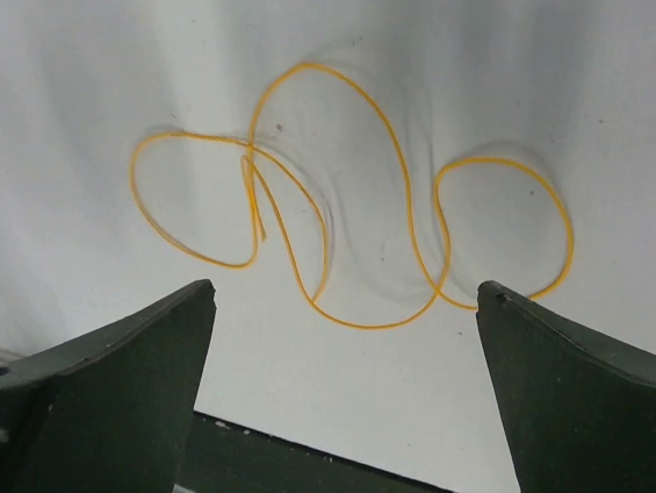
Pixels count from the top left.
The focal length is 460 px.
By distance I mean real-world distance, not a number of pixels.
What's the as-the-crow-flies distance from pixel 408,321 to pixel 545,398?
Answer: 15.8 cm
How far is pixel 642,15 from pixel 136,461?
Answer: 20.1 cm
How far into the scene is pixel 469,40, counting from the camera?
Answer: 17.6 cm
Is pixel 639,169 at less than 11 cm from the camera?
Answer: no
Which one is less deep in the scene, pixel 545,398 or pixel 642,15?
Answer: pixel 545,398
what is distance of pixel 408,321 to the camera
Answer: 25.5 cm
